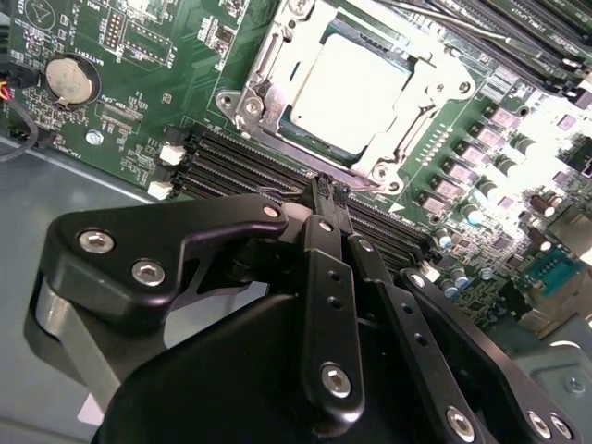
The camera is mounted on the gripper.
Operator: Depth to the coin battery at (70, 80), please. Give it in centimeters. Number only.
Robot: 16.2
Operator: Depth to the circuit board at (158, 88), please. Give it in centimeters. Number only.
Robot: 16.9
Operator: Depth to the point at (346, 160), please. Give it in centimeters. Number only.
Robot: 18.0
Operator: Depth to the silvery-grey square cpu at (351, 92), please. Give it in centimeters. Number only.
Robot: 16.0
Operator: Depth to the point at (44, 118), please. Give it in centimeters. Number only.
Robot: 17.7
